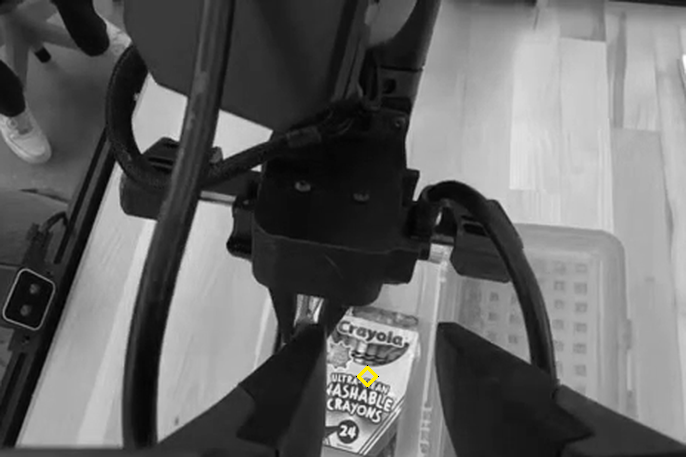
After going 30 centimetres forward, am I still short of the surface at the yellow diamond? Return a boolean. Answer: False
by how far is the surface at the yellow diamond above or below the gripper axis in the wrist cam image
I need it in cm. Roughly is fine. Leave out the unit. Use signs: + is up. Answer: -15
